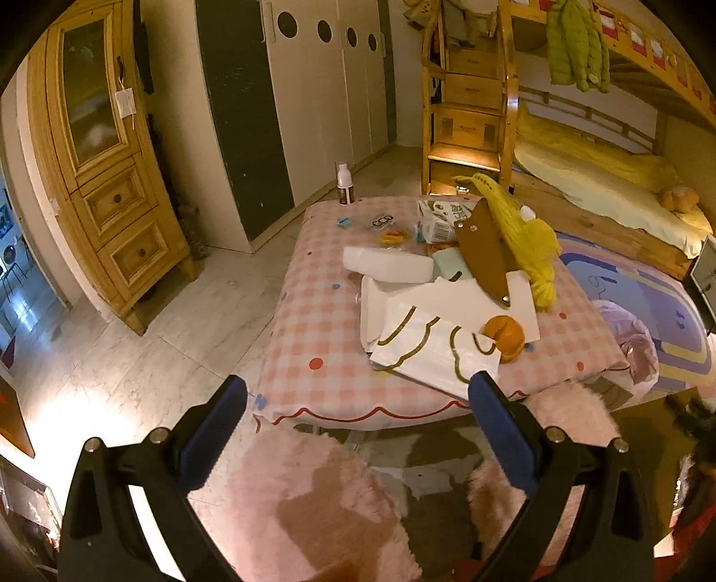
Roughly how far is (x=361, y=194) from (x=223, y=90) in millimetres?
1058

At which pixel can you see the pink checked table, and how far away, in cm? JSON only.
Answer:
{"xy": [313, 340], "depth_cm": 30.5}

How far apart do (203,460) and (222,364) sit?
840mm

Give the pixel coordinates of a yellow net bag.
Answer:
(523, 233)

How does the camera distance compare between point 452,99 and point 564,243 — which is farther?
point 452,99

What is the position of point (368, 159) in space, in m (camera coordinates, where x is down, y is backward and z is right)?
(-1.191, -2.072, 0.097)

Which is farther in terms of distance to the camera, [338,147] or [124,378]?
[338,147]

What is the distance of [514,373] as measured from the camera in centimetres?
24.5

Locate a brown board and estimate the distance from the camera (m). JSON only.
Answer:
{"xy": [485, 250], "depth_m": 0.299}

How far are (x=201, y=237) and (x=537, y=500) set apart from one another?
1.596m

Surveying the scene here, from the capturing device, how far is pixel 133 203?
725mm

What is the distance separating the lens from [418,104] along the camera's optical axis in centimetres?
217.1

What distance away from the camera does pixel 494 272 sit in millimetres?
290

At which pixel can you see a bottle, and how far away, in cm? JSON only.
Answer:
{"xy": [343, 183], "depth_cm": 51.8}

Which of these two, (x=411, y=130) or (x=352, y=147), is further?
(x=411, y=130)

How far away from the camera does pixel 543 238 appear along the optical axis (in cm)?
25.3

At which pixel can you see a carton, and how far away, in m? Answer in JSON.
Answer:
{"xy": [436, 220], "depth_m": 0.323}

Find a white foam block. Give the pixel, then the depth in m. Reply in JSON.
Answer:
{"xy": [386, 264], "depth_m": 0.280}

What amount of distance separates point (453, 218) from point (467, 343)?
0.188 m

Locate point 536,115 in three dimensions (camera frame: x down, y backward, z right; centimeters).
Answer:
(-172.2, -168.2, 165.4)

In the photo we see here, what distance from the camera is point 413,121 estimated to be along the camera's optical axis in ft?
7.641

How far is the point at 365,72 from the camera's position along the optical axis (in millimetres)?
1566

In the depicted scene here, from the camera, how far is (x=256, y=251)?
1249mm
